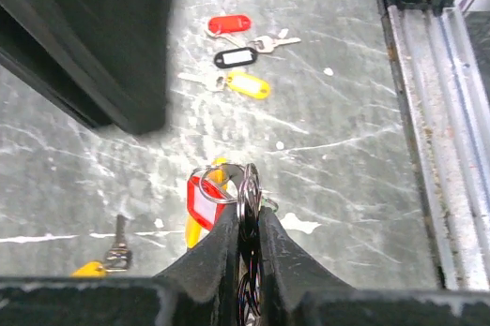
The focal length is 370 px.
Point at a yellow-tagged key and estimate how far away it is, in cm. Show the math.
Pixel: (240, 82)
Edge pixels: (227, 77), (270, 93)
Size in pixels = √((270 - 227)² + (93 - 77)²) = 46 px
Actual size ≈ 5.0 cm
Distance = focal length × actual size / size in pixels = 370 × 5.0 / 46 = 40.2 cm
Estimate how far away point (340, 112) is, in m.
0.394
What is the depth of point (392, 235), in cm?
35.0
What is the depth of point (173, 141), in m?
0.376
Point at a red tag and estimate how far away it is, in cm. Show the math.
Pixel: (234, 22)
Edge pixels: (208, 25), (250, 22)
Size in pixels = √((250 - 208)² + (25 - 22)²) = 42 px
Actual size ≈ 4.9 cm
Distance = focal length × actual size / size in pixels = 370 × 4.9 / 42 = 43.2 cm
